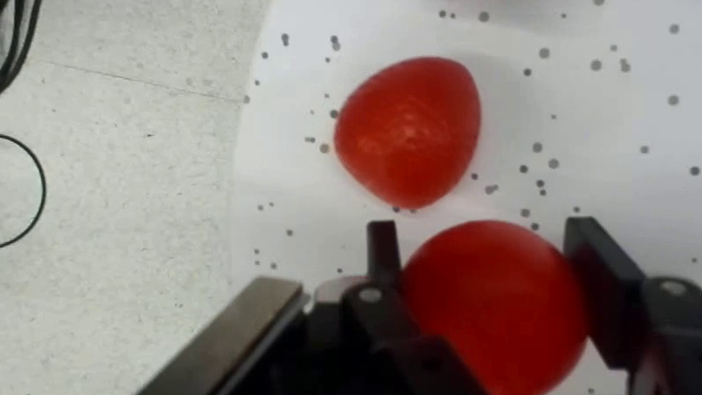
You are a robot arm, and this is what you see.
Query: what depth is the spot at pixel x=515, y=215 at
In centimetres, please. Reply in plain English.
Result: The spot at pixel x=515, y=215 is at a depth of 20.5 centimetres.
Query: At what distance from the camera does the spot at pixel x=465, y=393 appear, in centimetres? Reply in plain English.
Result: Seen from the camera, the spot at pixel x=465, y=393 lies at a depth of 9.0 centimetres.
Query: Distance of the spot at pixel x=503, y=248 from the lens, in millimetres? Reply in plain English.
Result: Along the camera's viewing axis, the spot at pixel x=503, y=248 is 151 millimetres out.
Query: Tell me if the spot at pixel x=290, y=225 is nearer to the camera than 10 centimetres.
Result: no
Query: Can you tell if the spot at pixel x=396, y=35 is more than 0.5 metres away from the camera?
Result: no
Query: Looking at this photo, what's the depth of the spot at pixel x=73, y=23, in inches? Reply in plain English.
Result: From where the picture was taken, the spot at pixel x=73, y=23 is about 32.2 inches away.
